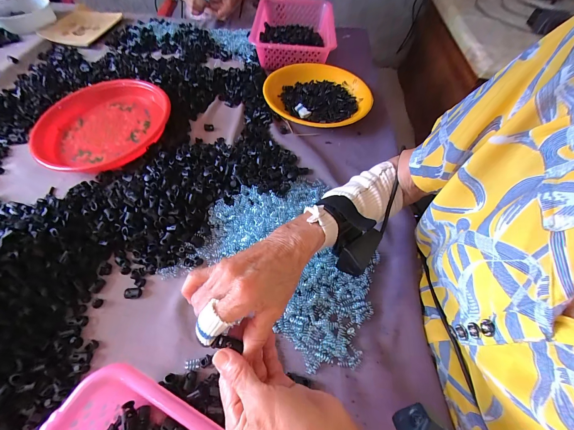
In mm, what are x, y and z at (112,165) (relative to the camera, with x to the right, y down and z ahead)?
(-319, -91, 461)

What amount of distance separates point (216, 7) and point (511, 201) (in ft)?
3.061

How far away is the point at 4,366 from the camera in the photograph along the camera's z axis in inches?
10.89

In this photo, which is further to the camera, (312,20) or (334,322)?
(312,20)

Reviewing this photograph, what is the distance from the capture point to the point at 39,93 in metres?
0.557

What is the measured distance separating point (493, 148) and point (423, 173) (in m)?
0.077

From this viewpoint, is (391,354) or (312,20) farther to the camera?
(312,20)

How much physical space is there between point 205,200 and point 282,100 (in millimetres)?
321

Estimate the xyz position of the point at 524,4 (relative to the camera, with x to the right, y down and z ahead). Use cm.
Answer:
(106.5, -94.2, 113.0)

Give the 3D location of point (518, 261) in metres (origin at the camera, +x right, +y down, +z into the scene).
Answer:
(0.189, 0.038, 0.206)

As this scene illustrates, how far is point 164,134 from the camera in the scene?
50.1 centimetres

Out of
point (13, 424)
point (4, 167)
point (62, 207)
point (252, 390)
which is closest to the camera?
point (252, 390)

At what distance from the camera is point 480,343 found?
0.235 m

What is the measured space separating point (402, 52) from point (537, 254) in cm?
172.3

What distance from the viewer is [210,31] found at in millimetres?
783

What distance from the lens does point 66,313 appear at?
1.075 ft

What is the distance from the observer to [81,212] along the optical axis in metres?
0.382

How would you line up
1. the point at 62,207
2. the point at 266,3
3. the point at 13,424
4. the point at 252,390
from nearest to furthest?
1. the point at 252,390
2. the point at 13,424
3. the point at 62,207
4. the point at 266,3

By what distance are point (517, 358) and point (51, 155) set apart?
725 mm

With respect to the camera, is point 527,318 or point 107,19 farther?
point 107,19

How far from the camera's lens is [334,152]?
525 mm

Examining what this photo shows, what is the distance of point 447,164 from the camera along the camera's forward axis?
0.255 m

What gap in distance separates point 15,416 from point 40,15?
1.013 metres
